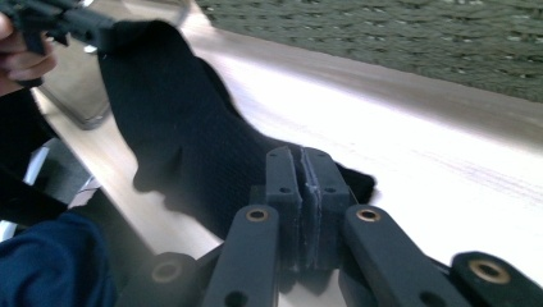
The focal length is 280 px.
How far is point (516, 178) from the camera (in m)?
0.134
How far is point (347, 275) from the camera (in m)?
0.070
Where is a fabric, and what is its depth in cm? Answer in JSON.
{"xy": [199, 149], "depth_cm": 21.2}
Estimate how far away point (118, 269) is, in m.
0.278
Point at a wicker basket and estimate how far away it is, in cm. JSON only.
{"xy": [464, 41], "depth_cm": 13.7}
